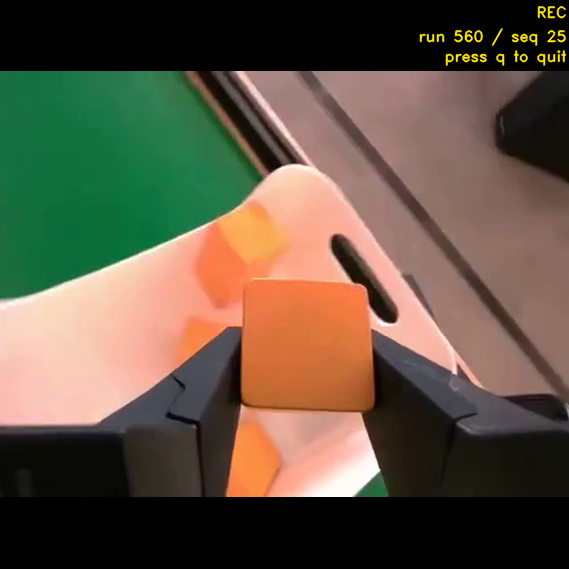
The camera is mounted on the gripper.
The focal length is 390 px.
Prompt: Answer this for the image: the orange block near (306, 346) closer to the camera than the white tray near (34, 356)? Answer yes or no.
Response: yes

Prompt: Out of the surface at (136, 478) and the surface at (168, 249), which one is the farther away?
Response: the surface at (168, 249)

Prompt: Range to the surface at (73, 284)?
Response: 17.6cm

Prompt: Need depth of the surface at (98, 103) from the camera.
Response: 27.4cm

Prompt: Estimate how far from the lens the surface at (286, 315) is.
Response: 9.0cm

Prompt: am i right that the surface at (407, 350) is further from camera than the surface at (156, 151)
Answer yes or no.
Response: no

